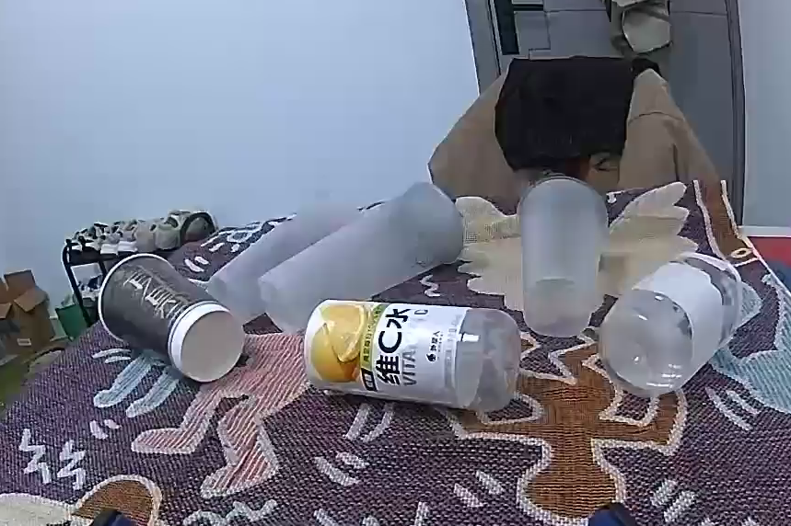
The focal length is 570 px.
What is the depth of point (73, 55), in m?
1.78
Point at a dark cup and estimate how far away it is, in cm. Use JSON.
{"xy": [167, 310], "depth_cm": 42.1}
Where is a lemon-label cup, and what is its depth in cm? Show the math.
Position in the image: (406, 350)
Edge pixels: (302, 344), (519, 364)
Apparent span = sqrt((519 - 302)^2 + (364 - 344)^2) = 218 px
Physical span ≈ 13.6 cm
Depth = focal length * physical span / apparent span = 570 * 13.6 / 218 = 35.6 cm
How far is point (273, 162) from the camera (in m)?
1.90
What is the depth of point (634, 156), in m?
0.83
